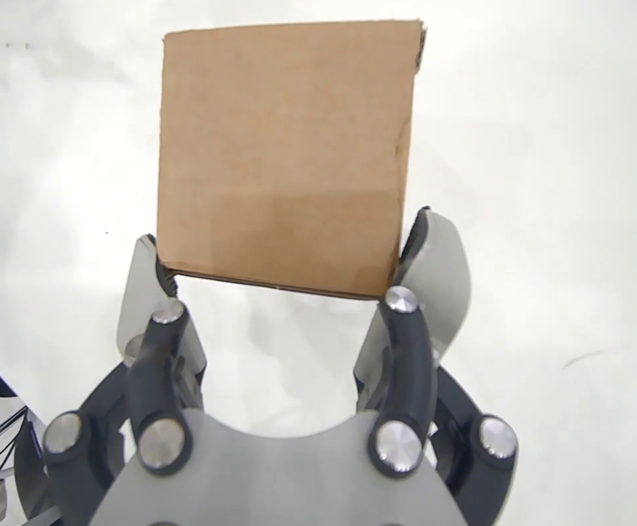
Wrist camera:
closer: the point at (581, 489) or the point at (289, 61): the point at (289, 61)
closer: the point at (480, 178) or the point at (280, 346): the point at (480, 178)
closer: the point at (493, 389) or the point at (322, 40): the point at (322, 40)
distance from camera to the point at (138, 47): 184 millimetres
straight-line distance the point at (493, 389) to the point at (480, 178): 121 millimetres
Euclidean the point at (581, 489)–the point at (289, 61): 278 millimetres
